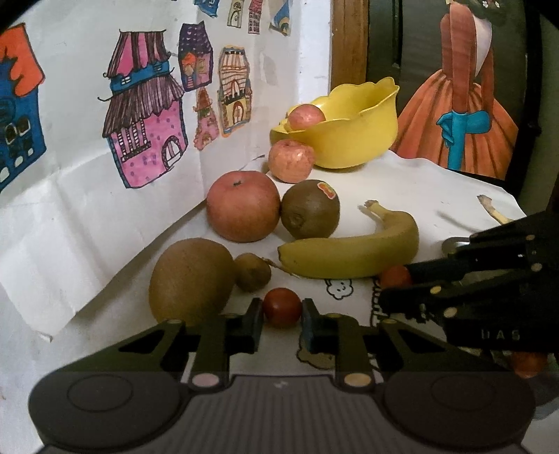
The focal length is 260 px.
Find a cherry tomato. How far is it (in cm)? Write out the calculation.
Pixel: (282, 306)
Edge pixels: (282, 287), (282, 329)
Apparent size = 329 - 287 = 42 px
Real size ≈ 2.5 cm
Depth = focal length * real size / apparent size = 260 * 2.5 / 42 = 15.5 cm
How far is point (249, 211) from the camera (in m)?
0.210
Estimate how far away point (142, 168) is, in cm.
15.2
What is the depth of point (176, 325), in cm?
8.8
